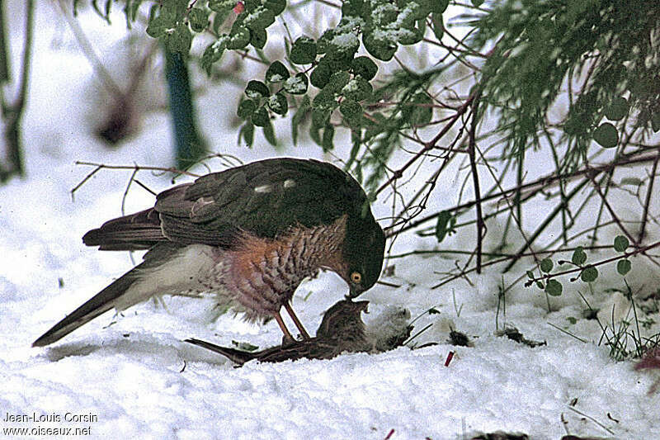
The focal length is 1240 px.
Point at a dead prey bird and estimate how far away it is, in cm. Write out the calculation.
Pixel: (316, 347)
Endpoints: (186, 341), (364, 326)
Size in pixels = sqrt((364 - 186)^2 + (341 - 326)^2) = 179 px
Physical size ≈ 15.0 cm
Distance = focal length * physical size / size in pixels = 1240 * 15.0 / 179 = 103.9 cm
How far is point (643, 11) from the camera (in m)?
0.968
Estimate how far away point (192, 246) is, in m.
1.070
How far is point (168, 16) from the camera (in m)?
0.955
